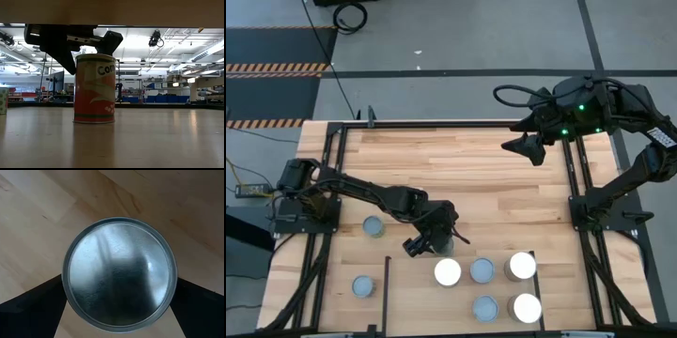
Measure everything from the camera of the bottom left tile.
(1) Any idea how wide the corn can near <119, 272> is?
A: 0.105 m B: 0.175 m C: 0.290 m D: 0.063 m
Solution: D
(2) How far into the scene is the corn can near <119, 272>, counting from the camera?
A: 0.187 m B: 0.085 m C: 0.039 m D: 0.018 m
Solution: B
